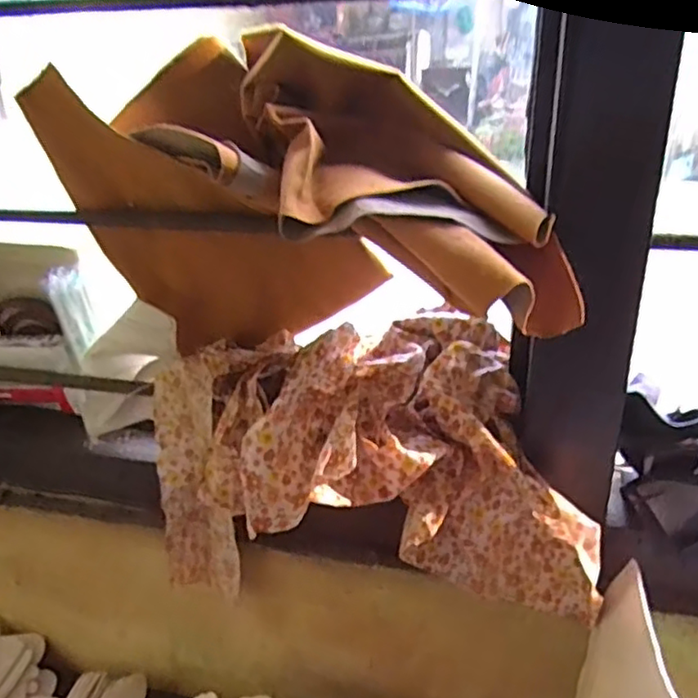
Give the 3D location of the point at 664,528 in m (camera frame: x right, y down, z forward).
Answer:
(0.204, 0.116, 0.418)

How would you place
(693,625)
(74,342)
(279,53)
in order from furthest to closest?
(74,342), (693,625), (279,53)

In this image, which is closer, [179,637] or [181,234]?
[181,234]

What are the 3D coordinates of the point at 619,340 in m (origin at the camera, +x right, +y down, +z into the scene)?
(0.166, -0.005, 0.397)

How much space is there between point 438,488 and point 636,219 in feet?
0.69

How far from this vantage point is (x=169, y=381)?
49.4cm

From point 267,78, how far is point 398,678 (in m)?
0.46

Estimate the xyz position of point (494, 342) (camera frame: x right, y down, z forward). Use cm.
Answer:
(10.6, -0.4, 47.3)

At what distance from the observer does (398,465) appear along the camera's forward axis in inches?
15.88

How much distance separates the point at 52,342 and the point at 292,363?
23.2 cm

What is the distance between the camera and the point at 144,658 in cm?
59.7

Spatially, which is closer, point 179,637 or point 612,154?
point 612,154

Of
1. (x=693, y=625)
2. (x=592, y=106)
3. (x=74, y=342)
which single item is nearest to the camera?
(x=592, y=106)

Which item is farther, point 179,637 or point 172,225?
point 179,637

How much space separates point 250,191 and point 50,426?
0.39 m

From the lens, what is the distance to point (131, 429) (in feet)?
1.88

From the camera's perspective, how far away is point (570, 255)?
384 mm

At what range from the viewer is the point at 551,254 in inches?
14.51

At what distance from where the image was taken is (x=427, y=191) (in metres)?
0.39

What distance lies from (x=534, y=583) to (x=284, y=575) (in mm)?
192

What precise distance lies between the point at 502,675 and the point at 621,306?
0.992ft

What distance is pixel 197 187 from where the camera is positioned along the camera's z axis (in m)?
0.46

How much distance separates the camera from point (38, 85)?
42.2cm
